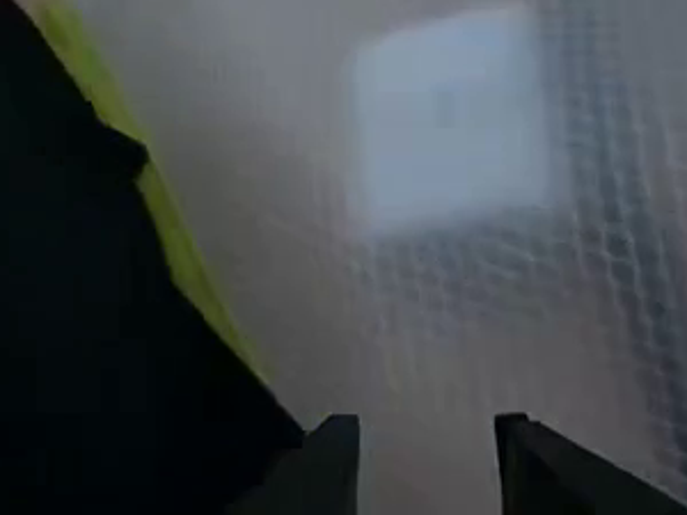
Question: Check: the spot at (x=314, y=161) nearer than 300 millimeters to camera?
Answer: yes

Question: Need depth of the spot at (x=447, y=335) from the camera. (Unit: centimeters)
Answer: Roughly 15.6 centimeters.

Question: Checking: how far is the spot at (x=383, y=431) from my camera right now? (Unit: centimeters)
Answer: It's roughly 15.3 centimeters from the lens.

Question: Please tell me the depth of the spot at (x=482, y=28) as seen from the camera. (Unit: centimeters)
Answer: About 18.2 centimeters.

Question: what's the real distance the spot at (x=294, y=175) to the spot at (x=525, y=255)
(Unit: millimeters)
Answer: They're about 62 millimeters apart.

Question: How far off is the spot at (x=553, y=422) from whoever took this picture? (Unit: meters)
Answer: The camera is 0.142 meters from the spot at (x=553, y=422).

